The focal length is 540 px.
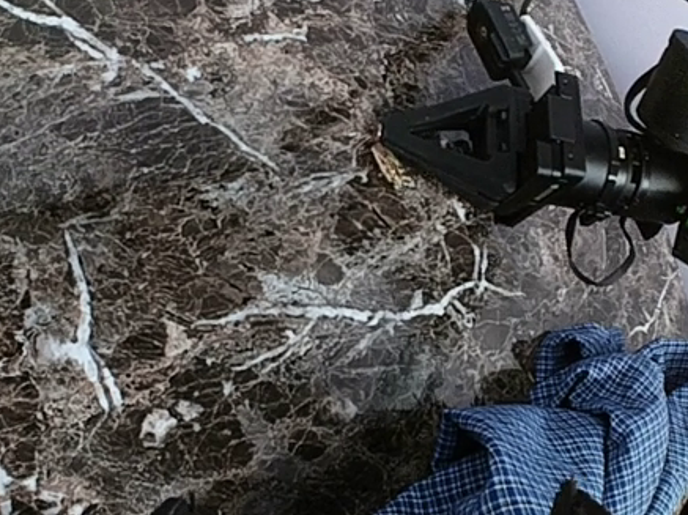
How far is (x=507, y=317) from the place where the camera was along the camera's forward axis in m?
0.342

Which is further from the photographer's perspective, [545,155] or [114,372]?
[545,155]

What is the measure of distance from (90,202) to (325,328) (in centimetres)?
12.1

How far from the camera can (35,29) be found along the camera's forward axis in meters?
0.197

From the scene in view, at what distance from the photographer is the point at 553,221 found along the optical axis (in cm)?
40.7

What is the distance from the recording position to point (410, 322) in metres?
0.288

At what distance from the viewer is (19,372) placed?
0.559 feet

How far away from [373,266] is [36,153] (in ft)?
0.567

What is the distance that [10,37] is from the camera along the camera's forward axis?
0.190 m

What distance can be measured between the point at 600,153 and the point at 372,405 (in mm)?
190

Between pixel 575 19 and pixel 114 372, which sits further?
pixel 575 19

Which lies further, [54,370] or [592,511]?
[54,370]

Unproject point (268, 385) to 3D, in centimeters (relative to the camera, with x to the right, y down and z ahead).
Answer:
(-3.3, 5.6, 23.1)

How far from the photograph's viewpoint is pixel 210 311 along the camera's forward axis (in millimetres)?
223

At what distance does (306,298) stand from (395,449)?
9.1cm

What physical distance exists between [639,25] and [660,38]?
3.2 centimetres

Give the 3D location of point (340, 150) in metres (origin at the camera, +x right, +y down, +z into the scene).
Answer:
(-0.002, -0.058, 0.288)

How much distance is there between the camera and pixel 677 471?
0.279 metres

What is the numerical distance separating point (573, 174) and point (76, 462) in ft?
0.853

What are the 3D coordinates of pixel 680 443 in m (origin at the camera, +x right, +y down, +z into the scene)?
(0.224, 0.126, 0.298)

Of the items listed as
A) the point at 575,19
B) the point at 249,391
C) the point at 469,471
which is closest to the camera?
the point at 249,391

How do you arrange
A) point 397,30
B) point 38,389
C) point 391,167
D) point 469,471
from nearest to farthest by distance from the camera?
point 38,389 < point 469,471 < point 391,167 < point 397,30

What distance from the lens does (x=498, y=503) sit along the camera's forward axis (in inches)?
7.15
